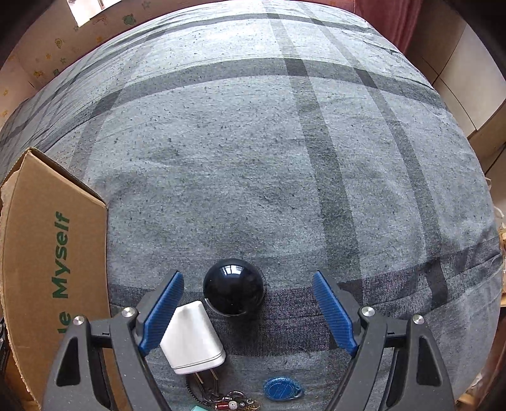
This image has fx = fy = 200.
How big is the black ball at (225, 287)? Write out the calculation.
Physical size ≈ 3.7 cm
Edge pixels: (202, 289), (264, 286)
Apparent size = sqrt((264 - 202)^2 + (289 - 286)^2) = 62 px
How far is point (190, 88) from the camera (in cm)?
20.1
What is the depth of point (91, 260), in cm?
12.6
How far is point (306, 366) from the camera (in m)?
0.11
